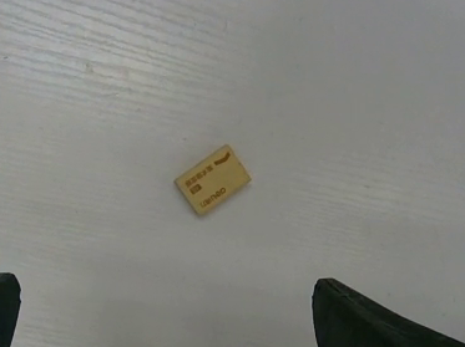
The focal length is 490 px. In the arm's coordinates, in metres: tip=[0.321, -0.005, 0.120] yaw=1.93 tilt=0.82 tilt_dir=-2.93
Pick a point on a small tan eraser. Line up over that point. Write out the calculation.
Small tan eraser: at (220, 175)
Going straight down, the gripper lands at: (140, 248)
Offset right in the image ≈ 0.038 m
Offset up in the image ≈ 0.037 m
Image right, in the arm's axes = (cos(yaw), sin(yaw)) = (cos(1.93), sin(1.93)) = (-0.352, 0.936)
Image up, in the arm's axes = (-sin(yaw), cos(yaw)) = (-0.936, -0.352)
Move = offset right * image right + offset up * image up = 0.038 * (-0.352, 0.936) + 0.037 * (-0.936, -0.352) = (-0.048, 0.023) m
New position = tip + move = (0.321, -0.005) + (-0.048, 0.023) = (0.273, 0.018) m
Length of the move = sqrt((-0.048)^2 + 0.023^2) = 0.053 m
Lined up before moving (within 0.02 m)? 0.053 >= 0.02, so no
